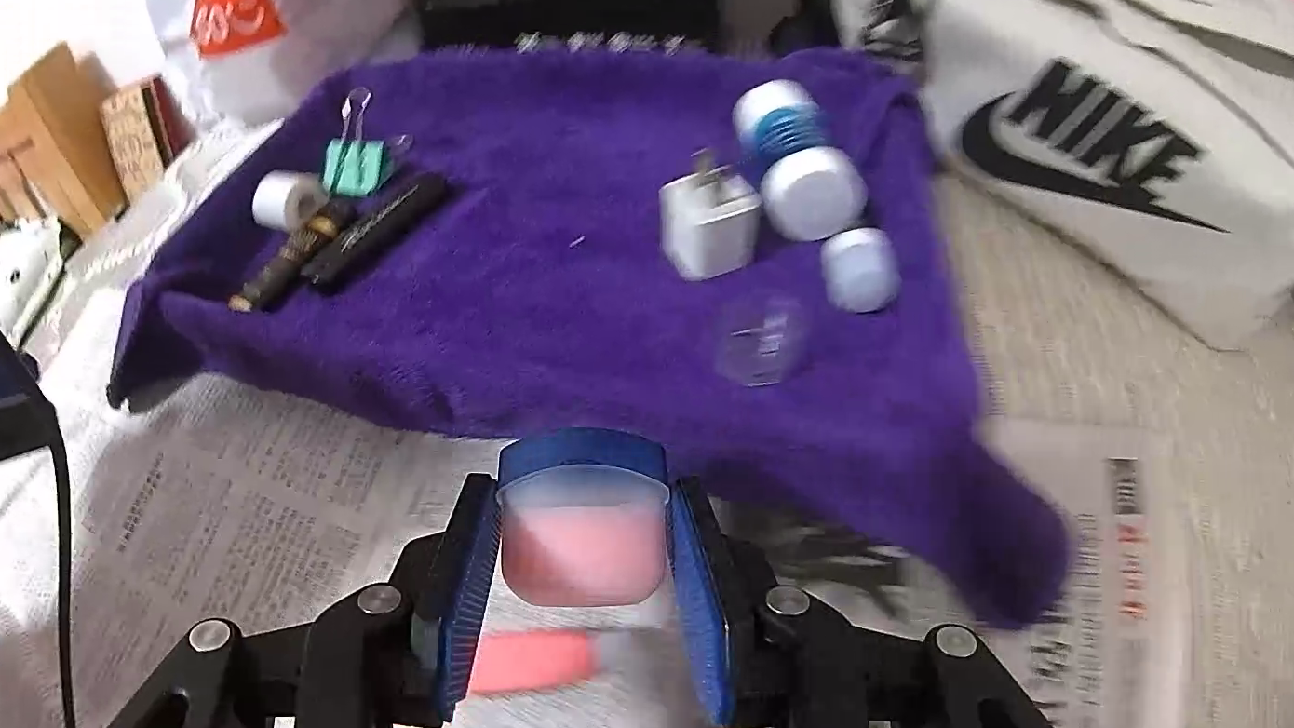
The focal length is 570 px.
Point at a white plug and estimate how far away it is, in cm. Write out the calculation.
Location: (707, 230)
Edge pixels: (708, 150), (712, 277)
Span in the image = sqrt((712 - 708)^2 + (277 - 150)^2) = 127 px
Physical span: about 4.7 cm
Distance from the camera = focal length * physical span / span in the image = 570 * 4.7 / 127 = 21.1 cm
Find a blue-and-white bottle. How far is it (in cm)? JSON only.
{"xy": [791, 151], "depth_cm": 20.4}
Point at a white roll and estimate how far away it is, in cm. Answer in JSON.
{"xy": [284, 199], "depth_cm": 24.2}
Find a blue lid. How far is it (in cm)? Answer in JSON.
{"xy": [583, 450], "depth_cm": 11.4}
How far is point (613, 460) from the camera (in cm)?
11.3
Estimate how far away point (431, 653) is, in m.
0.07
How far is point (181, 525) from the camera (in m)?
0.17
